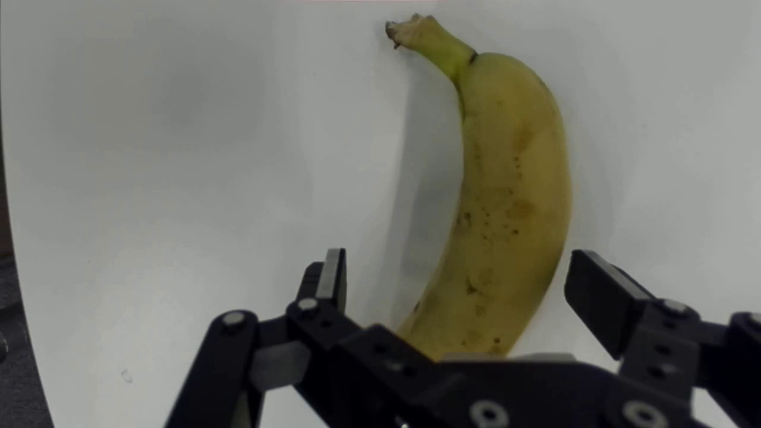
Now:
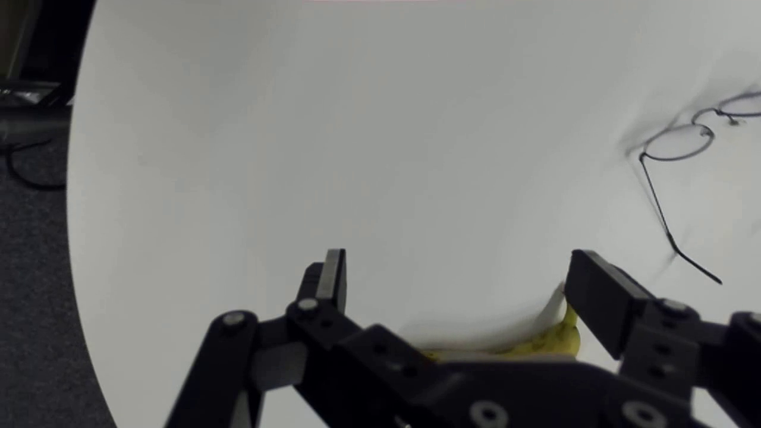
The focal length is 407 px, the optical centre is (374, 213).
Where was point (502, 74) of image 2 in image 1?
[755, 51]
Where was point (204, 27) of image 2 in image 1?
[141, 159]
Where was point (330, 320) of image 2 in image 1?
on the gripper
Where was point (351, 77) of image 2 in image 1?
[400, 166]
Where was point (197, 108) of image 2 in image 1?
[170, 286]
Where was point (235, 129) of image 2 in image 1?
[234, 305]
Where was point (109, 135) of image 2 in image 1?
[76, 350]
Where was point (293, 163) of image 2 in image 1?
hidden
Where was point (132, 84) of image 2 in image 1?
[79, 273]
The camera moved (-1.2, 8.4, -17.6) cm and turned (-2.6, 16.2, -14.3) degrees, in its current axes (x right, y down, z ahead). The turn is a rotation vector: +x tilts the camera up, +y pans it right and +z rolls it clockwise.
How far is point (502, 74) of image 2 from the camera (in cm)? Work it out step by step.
Same point in image 1: (755, 51)
Lens distortion: small
With the camera's turn undone = (755, 51) rotated by (2.6, -16.2, 14.3) degrees = (607, 132)
Parallax in x = 607 - 502 = 105 px
Pixels from centre = 607 - 374 = 233 px
Depth = (focal length * move right - pixels from centre * move ahead) / parallax = (407 * (-1.2) - 233 * (-17.6)) / 105 = (-488.4 - (-4100.8)) / 105 = 3612.4 / 105 = 34.4 cm
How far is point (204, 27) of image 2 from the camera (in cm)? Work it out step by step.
Same point in image 1: (141, 159)
Lens distortion: small
With the camera's turn undone = (141, 159) rotated by (2.6, -16.2, 14.3) degrees = (-19, 38)
Parallax in x = -19 - 204 = -223 px
Pixels from centre = -19 - 374 = -393 px
Depth = (focal length * move right - pixels from centre * move ahead) / parallax = (407 * (-1.2) - (-393) * (-17.6)) / (-223) = (-488.4 - 6916.8) / (-223) = -7405.2 / (-223) = 33.2 cm
